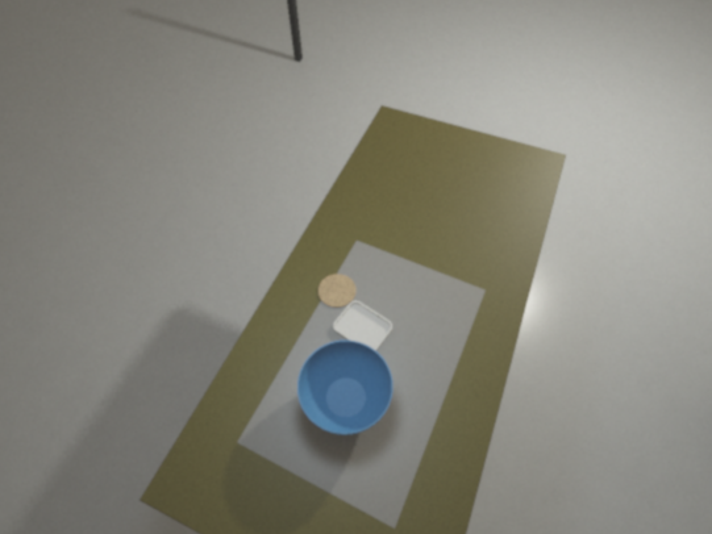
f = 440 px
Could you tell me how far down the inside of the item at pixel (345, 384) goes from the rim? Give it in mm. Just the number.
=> 93
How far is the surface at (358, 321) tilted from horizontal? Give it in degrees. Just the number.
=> 0
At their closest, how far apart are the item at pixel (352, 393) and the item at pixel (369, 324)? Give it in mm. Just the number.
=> 45
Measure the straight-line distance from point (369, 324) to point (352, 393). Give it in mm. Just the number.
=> 180
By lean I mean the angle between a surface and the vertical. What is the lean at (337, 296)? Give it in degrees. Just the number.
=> 90
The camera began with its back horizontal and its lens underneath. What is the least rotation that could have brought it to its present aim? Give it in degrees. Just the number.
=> 33
